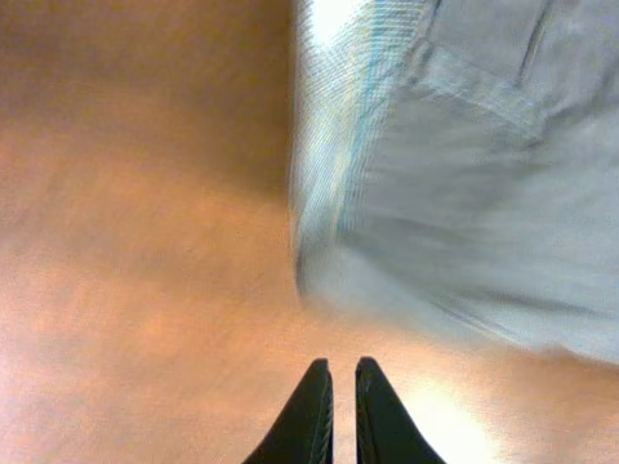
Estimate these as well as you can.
Question: In this picture, how far from the camera is the point at column 516, row 212?
Answer: 20.7 centimetres.

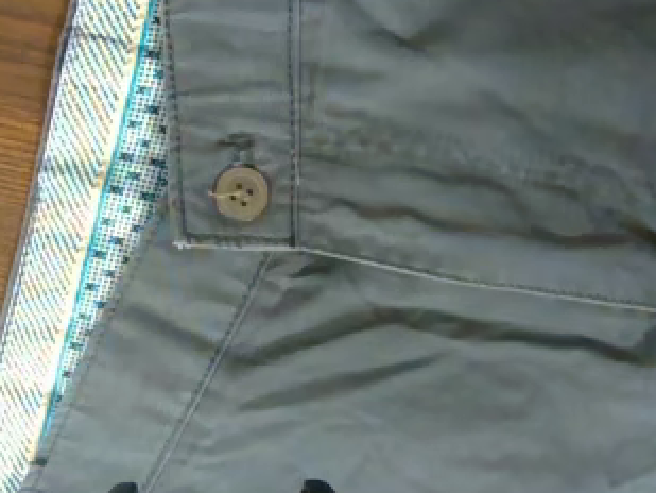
Question: In this picture, how far from the camera is the point at column 147, row 394?
Answer: 21.6 centimetres.

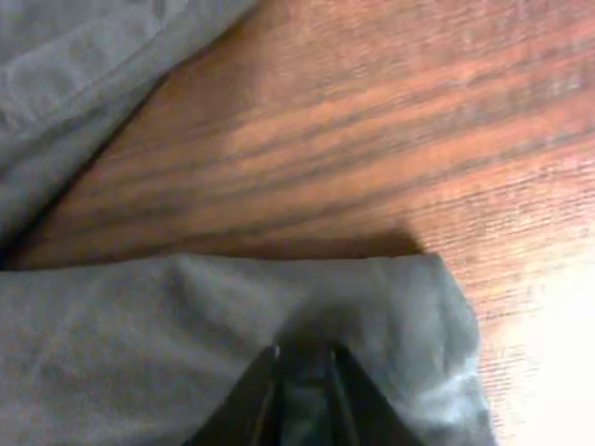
Question: In this picture, how far from the camera is the point at column 516, row 382?
Answer: 9.3 centimetres.

